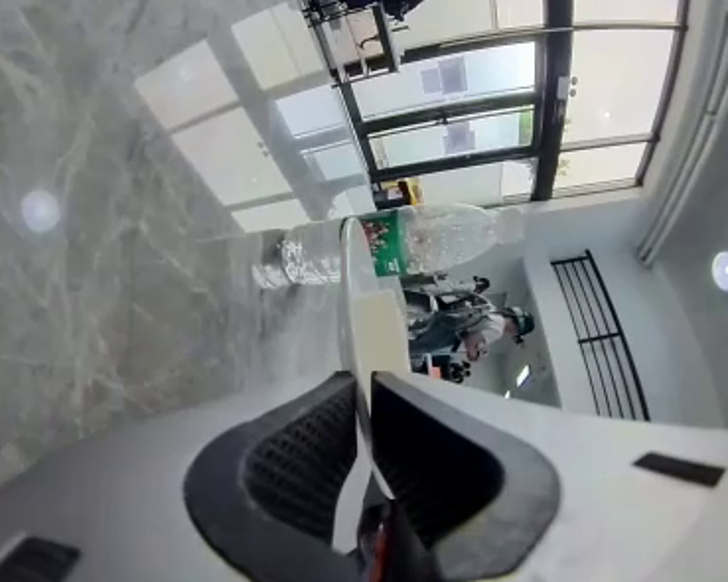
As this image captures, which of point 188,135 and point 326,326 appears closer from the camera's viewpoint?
point 188,135

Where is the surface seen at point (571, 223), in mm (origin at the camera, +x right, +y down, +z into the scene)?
(3346, -942, 4147)

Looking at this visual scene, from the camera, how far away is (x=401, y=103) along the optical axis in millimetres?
3057

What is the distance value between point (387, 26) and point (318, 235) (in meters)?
2.820

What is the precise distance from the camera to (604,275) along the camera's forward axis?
14.460 ft

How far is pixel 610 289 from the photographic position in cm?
428.0

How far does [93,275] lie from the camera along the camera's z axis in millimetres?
118

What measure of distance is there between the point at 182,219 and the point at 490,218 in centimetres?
24.4

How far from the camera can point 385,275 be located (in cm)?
27.0

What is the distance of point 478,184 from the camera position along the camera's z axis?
400.2 centimetres

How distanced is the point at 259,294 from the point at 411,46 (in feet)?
11.264

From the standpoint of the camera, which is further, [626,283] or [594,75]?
[626,283]

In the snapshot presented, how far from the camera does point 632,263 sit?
431.5cm

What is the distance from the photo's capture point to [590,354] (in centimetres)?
403.3

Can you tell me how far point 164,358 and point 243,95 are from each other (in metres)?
0.235

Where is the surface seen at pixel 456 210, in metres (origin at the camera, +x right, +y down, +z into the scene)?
(0.083, -0.070, 0.249)

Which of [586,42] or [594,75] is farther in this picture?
[594,75]

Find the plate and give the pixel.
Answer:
(364, 291)
